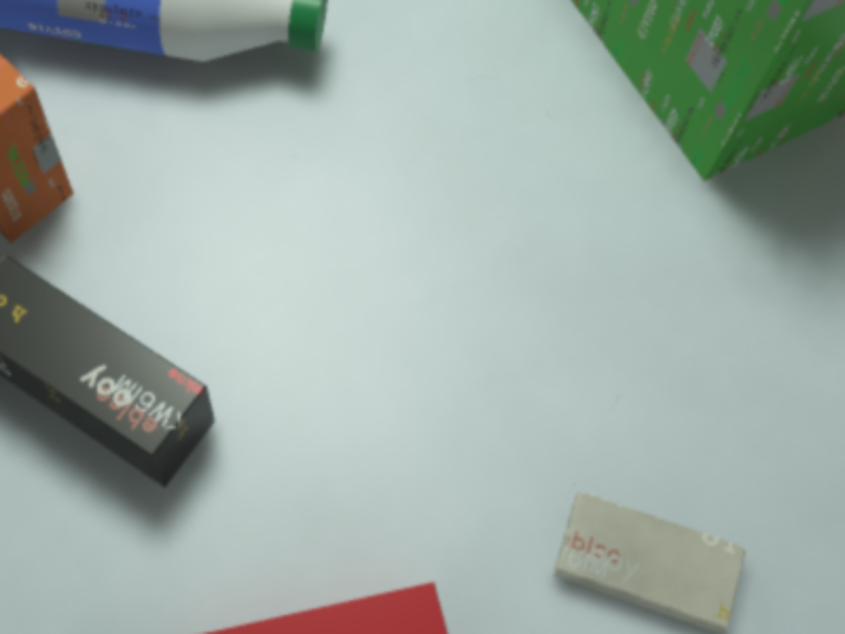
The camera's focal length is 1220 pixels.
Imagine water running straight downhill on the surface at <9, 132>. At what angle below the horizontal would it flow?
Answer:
90 deg
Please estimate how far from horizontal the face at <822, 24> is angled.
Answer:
90 deg
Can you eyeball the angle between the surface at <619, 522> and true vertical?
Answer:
90 deg
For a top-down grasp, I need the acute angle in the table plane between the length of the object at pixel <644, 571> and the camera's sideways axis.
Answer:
18 deg
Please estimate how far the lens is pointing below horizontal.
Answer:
65 deg
